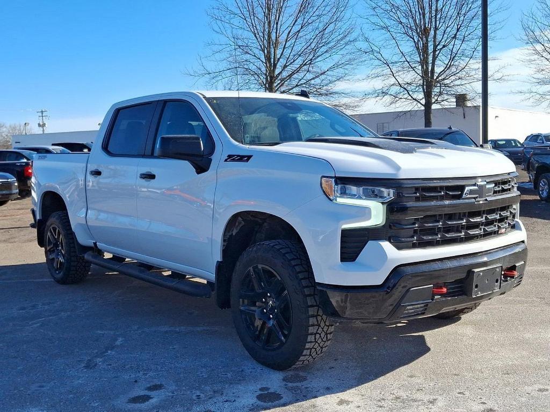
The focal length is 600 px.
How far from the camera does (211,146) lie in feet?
15.1

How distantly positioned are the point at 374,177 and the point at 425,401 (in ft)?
4.48

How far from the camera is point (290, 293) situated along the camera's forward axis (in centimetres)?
382

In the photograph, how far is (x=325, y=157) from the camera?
12.3 ft

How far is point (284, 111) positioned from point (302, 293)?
1915 mm

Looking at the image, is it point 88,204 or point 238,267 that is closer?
point 238,267

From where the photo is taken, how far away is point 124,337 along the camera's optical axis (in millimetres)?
4926

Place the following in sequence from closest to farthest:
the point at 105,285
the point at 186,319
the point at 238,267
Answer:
1. the point at 238,267
2. the point at 186,319
3. the point at 105,285

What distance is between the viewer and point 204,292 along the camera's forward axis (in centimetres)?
459

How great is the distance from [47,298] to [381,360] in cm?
374

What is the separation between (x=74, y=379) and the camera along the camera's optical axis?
4.02 meters

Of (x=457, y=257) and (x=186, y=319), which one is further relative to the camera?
(x=186, y=319)

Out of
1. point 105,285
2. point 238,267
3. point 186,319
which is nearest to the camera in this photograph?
point 238,267

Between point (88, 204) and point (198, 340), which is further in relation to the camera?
point (88, 204)

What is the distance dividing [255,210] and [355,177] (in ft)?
2.59

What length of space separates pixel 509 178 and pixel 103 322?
142 inches

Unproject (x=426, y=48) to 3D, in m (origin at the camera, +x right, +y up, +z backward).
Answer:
(6.45, 6.72, -25.58)

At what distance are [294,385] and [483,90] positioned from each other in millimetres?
15146

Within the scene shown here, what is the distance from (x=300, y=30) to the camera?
24.9 metres

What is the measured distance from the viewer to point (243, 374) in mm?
4059

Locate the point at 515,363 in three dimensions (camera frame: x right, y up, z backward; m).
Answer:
(1.66, -1.09, -4.14)

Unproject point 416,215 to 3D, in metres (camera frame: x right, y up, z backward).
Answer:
(0.85, -0.06, -3.61)

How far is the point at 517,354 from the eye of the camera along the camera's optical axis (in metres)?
4.31
